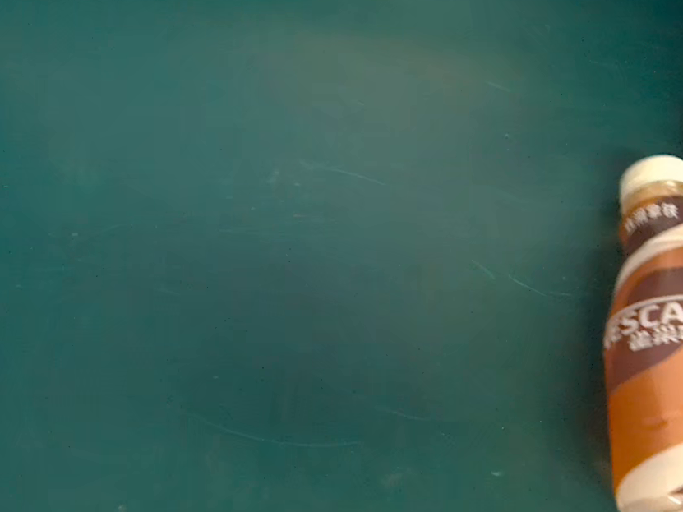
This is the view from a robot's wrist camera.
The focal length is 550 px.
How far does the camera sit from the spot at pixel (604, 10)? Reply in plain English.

It's 34.6 centimeters away.

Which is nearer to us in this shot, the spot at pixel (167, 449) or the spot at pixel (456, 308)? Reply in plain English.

The spot at pixel (167, 449) sits closer.

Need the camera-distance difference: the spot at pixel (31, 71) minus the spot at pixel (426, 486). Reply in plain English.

Roughly 6.3 centimeters.

